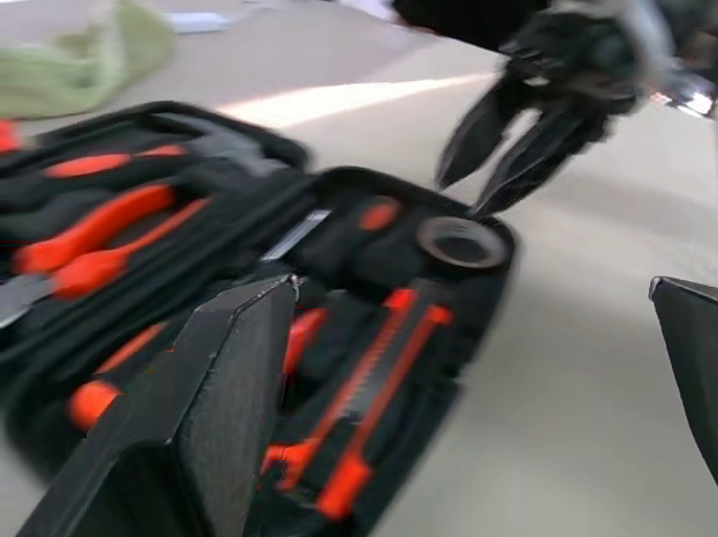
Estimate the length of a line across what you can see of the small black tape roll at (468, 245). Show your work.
Actual span ≈ 5.0 cm
Opposite edges: (418, 231), (507, 256)
Span in pixels = √((507 - 418)² + (256 - 231)²) = 92 px
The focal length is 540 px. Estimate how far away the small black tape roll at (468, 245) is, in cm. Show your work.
Distance from the camera = focal length · actual span / span in pixels = 540 · 5.0 / 92 = 29.3 cm
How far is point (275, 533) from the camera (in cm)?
16.3
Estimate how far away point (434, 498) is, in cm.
19.8
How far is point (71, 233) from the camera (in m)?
0.231
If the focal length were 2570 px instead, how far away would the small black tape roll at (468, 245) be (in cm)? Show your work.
Distance from the camera = focal length · actual span / span in pixels = 2570 · 5.0 / 92 = 139.7 cm
